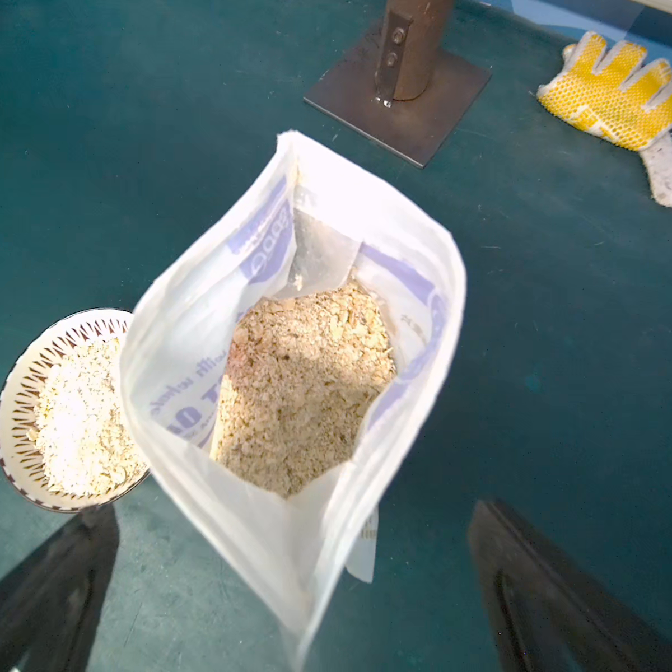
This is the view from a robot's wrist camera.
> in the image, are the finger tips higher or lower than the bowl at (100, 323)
The finger tips are lower in the image.
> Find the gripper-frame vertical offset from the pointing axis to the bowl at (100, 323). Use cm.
It's 3.1 centimeters down.
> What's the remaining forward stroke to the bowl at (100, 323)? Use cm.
17.0 centimeters from the fingertips.
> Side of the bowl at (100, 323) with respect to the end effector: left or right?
That's left.
